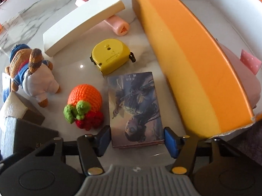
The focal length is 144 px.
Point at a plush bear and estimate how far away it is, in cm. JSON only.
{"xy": [33, 74], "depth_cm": 14.2}
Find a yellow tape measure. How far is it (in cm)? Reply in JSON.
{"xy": [111, 56], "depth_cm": 19.4}
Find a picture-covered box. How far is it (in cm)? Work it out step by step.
Location: (135, 106)
Edges: (109, 112), (159, 107)
Span in the image = √((159 − 109)² + (112 − 107)²) = 50 px
True span ≈ 5.6 cm
Distance = focal length × true span / span in the image = 144 × 5.6 / 50 = 16.1 cm
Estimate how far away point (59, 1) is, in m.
0.323
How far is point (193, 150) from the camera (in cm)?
7.5
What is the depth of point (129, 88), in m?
0.168
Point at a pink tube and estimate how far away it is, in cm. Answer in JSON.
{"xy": [119, 26], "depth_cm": 21.5}
